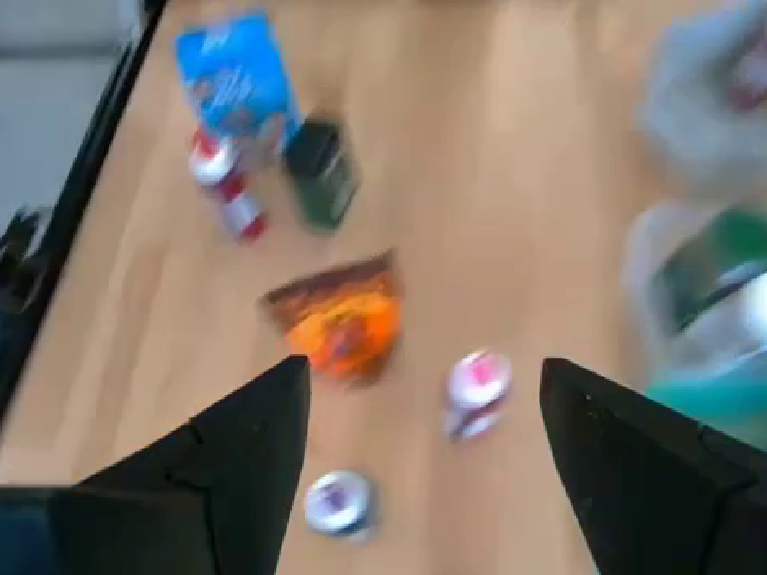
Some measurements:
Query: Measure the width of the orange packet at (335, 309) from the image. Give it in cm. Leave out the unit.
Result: 7.4
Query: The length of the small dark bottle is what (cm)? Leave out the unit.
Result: 8.6
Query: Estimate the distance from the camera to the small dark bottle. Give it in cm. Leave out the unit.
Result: 39.5
